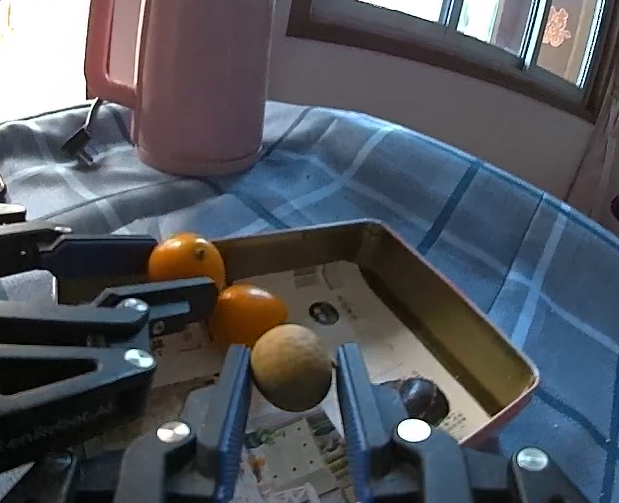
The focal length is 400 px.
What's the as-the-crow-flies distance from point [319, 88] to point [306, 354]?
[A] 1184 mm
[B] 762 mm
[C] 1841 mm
[A]
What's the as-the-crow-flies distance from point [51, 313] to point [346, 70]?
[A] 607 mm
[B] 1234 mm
[B]
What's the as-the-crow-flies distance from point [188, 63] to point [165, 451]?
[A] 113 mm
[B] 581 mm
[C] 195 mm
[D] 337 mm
[D]
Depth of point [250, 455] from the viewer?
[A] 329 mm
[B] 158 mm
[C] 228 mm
[B]
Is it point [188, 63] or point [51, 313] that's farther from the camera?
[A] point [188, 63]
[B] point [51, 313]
[A]
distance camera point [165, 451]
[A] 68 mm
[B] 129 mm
[A]
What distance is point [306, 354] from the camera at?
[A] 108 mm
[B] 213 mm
[A]
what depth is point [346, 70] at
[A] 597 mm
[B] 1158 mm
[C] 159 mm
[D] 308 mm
[B]
